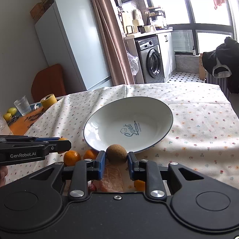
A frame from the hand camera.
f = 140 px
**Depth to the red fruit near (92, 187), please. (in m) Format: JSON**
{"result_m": 0.208}

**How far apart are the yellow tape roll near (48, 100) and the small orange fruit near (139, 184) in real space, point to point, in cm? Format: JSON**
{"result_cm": 58.5}

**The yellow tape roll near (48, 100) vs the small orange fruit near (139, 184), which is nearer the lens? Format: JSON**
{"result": "small orange fruit"}

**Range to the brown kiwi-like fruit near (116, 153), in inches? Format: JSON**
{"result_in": 5.3}

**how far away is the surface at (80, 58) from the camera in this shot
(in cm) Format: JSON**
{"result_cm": 101.7}

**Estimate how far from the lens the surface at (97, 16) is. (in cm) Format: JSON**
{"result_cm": 99.7}

